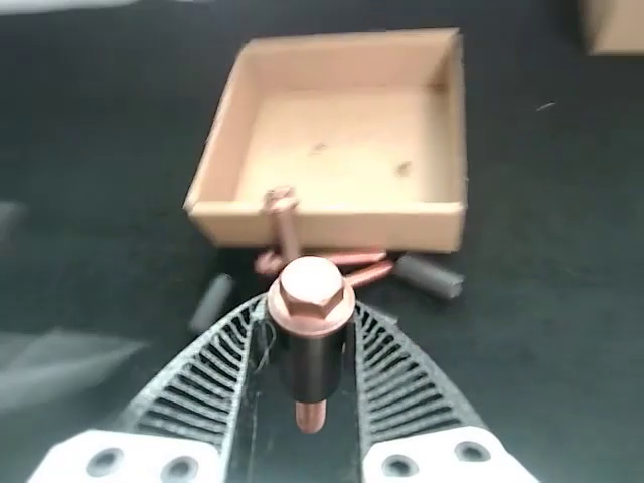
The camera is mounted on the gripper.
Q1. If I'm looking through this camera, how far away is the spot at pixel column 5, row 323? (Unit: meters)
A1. 0.298

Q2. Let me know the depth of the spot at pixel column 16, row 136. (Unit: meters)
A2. 0.406

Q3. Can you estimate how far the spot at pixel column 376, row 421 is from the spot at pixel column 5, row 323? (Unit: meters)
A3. 0.308

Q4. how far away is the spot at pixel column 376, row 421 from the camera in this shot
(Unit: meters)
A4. 0.087

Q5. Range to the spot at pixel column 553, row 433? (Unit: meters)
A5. 0.216

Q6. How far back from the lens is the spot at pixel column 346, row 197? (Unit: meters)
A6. 0.307

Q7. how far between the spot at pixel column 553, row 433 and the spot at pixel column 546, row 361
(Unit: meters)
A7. 0.035

